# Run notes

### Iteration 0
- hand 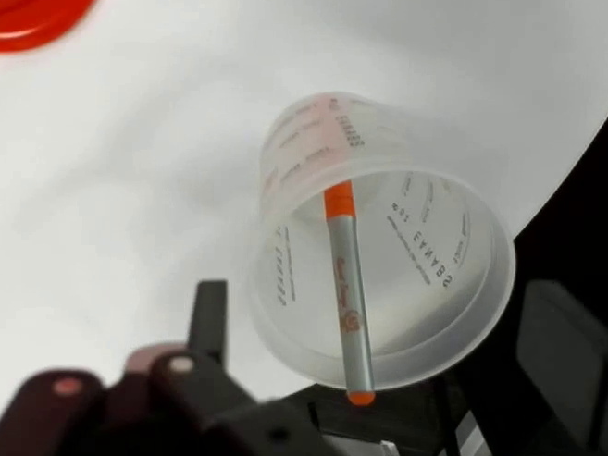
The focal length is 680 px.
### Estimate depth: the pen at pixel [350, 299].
Roughly 10.2 inches.

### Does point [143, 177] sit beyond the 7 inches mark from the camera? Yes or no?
Yes.

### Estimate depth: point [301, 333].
Roughly 10.5 inches.

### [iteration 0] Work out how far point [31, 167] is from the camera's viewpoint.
Roughly 12.3 inches.


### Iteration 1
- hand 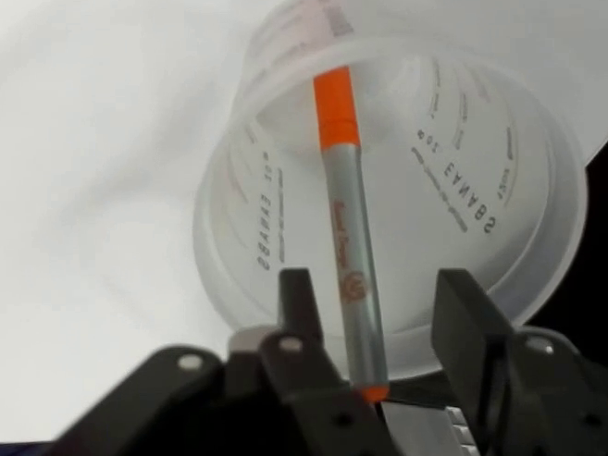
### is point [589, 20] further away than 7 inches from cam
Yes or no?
Yes.

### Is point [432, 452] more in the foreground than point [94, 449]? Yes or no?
No.

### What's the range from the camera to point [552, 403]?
Roughly 4.1 inches.


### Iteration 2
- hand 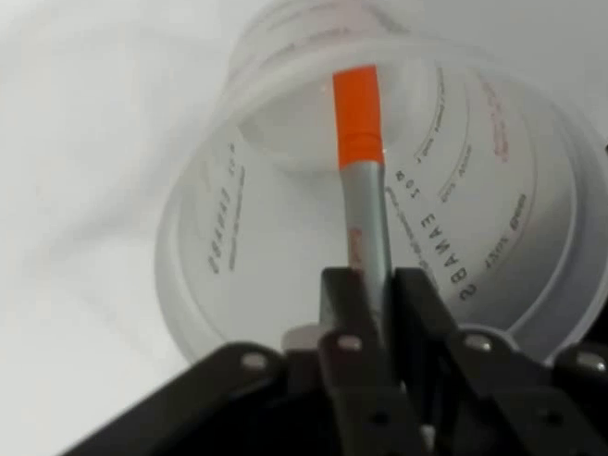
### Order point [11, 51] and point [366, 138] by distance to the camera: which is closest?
Point [366, 138].

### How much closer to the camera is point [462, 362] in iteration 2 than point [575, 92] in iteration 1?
5.9 inches.

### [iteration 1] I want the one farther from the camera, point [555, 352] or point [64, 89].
Point [64, 89].


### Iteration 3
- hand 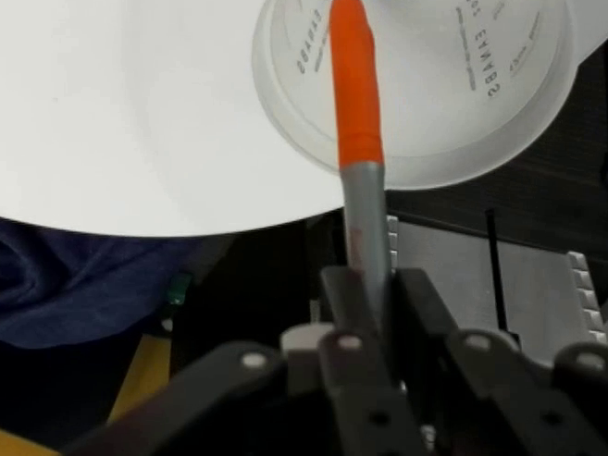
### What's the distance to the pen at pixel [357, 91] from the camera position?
Roughly 6.9 inches.

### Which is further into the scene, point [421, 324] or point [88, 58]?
Point [88, 58].

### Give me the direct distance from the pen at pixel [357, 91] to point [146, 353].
Roughly 40.6 inches.

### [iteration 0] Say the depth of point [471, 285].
Roughly 10.6 inches.

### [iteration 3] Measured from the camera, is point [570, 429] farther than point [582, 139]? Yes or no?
No.

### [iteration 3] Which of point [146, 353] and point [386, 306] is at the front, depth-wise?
Point [386, 306].

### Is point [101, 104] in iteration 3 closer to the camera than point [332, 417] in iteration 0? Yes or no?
Yes.

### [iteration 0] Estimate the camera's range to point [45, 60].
Roughly 11.4 inches.

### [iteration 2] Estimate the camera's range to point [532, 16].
Roughly 9.0 inches.

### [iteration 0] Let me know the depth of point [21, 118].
Roughly 11.8 inches.

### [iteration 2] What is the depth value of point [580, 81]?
Roughly 9.6 inches.

